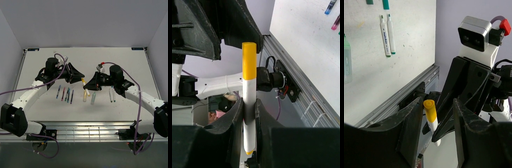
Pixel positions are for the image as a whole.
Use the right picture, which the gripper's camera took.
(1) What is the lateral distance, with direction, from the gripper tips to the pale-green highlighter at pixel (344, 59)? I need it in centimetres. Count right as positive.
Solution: -19.7
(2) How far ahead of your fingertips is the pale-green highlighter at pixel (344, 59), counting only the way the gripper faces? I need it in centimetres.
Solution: 13.3
